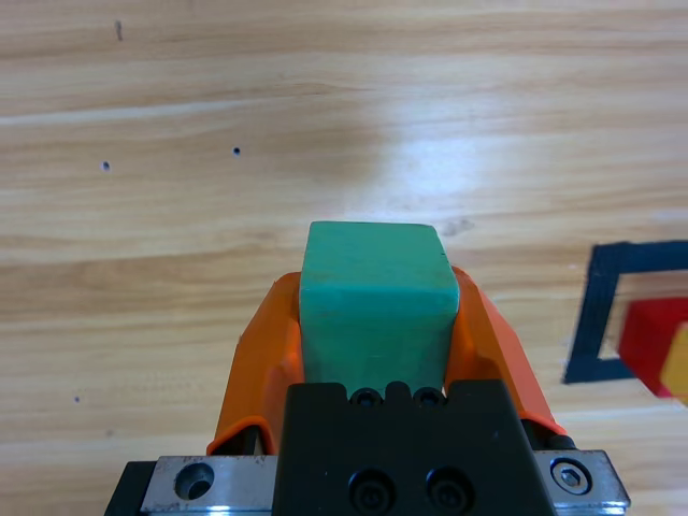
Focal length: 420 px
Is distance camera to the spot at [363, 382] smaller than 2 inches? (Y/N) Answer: N.
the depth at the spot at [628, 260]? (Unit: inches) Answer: 9.5 inches.
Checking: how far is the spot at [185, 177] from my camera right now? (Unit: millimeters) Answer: 215 millimeters.
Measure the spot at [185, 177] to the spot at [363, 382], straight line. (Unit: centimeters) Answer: 15.0 centimeters.
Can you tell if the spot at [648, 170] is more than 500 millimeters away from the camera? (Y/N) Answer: N.
